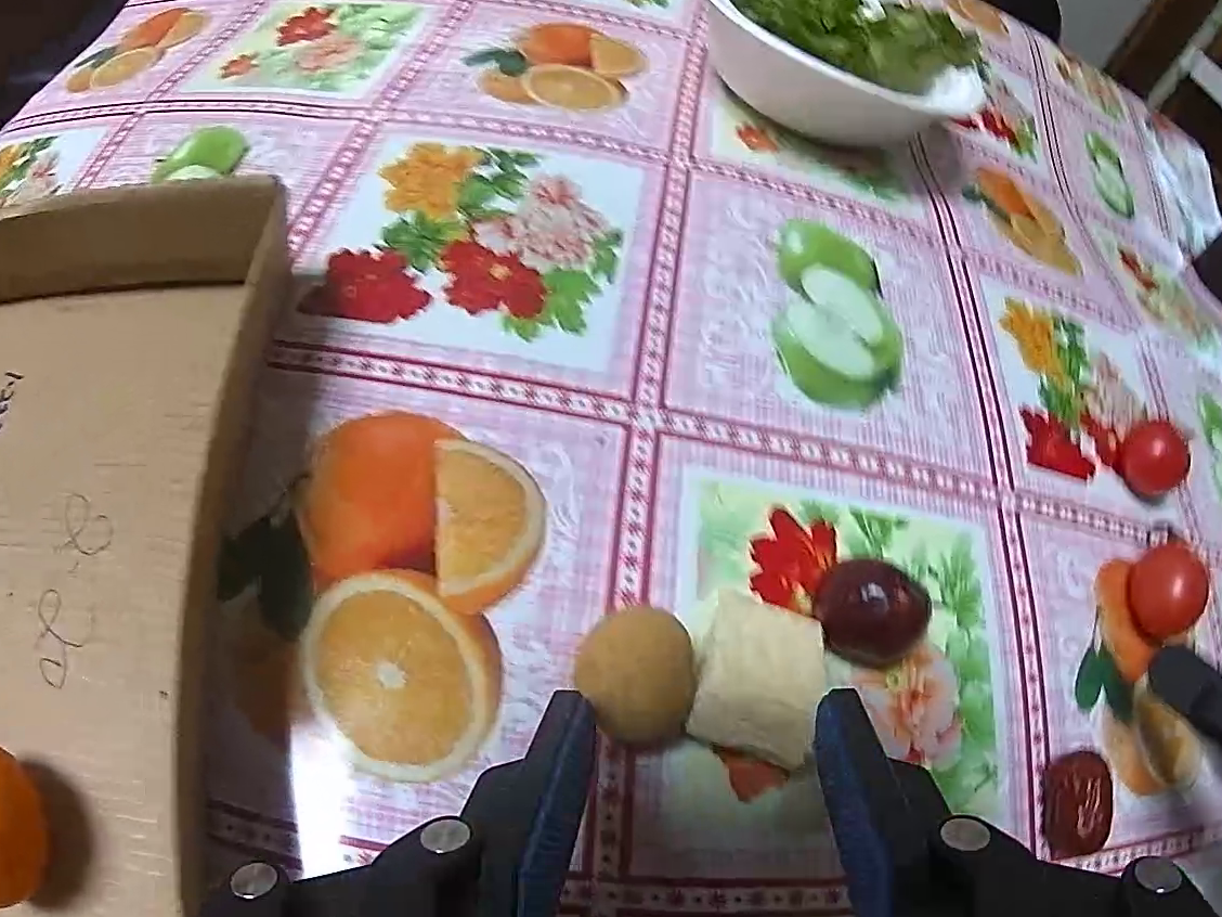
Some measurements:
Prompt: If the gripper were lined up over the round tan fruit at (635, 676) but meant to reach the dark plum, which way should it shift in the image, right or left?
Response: Right.

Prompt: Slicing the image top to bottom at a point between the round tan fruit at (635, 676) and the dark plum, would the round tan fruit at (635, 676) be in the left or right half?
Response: Left.

